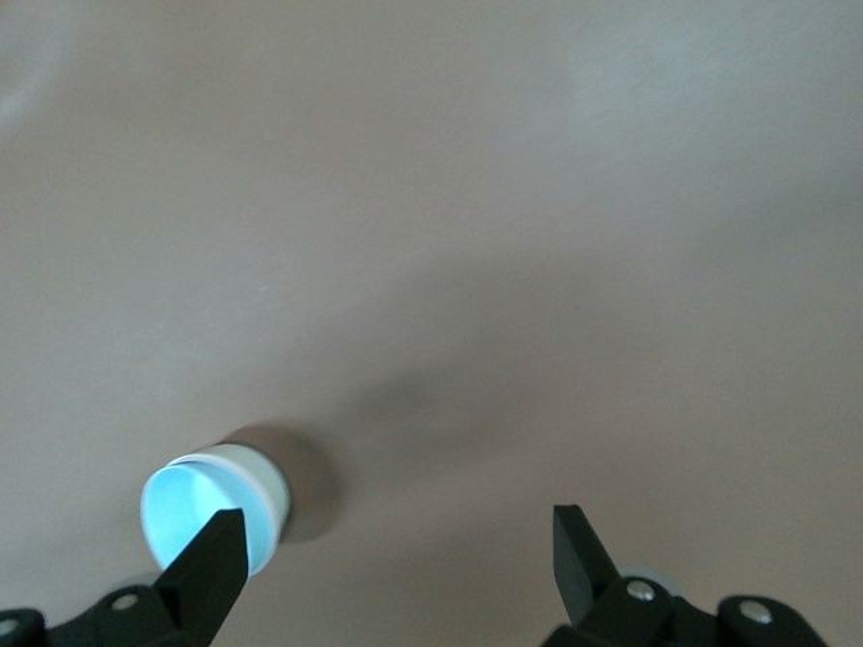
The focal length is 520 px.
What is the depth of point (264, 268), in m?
0.43
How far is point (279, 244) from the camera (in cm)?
42.0
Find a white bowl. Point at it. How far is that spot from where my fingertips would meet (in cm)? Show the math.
Where the fingertips would meet: at (400, 515), depth ≈ 16.4 cm
White bowl: at (266, 487), depth ≈ 43.8 cm
Forward = object depth - fingertip depth = 43.8 - 16.4 = 27.4 cm
Right of the fingertips ≈ -13.1 cm
Down from the fingertips ≈ 7.6 cm
Distance = √(forward² + right² + down²) = √(27.4² + (-13.1)² + 7.6²) = 31.3 cm
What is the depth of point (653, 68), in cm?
33.5
